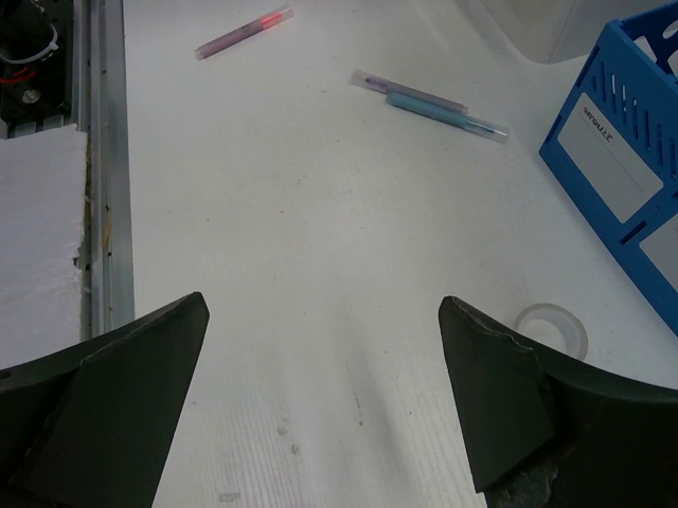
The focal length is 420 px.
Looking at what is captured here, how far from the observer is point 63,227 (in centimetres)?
37.2

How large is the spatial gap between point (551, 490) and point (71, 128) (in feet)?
1.66

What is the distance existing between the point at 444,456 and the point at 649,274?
195mm

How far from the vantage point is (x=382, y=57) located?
433mm

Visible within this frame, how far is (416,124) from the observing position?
39.2cm

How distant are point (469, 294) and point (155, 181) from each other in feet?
0.98

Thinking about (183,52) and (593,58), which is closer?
(593,58)

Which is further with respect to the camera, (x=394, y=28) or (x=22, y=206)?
(x=394, y=28)

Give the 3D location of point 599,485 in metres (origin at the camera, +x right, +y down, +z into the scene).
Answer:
(0.040, 0.035, 0.064)

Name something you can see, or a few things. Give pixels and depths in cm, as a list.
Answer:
- silver rail (106, 160): 41.6 cm
- pens (427, 107): 38.8 cm
- pink pen (243, 32): 45.7 cm
- tape roll (552, 325): 30.3 cm

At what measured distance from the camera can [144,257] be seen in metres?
0.35

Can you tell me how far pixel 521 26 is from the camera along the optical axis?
405 mm

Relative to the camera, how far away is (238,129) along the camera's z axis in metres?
0.41

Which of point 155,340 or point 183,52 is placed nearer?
point 155,340

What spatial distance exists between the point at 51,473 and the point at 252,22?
0.50 m

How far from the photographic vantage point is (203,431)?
0.29m

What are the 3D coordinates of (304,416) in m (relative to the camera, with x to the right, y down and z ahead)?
(-0.024, 0.109, 0.290)

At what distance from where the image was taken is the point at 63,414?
0.240 ft
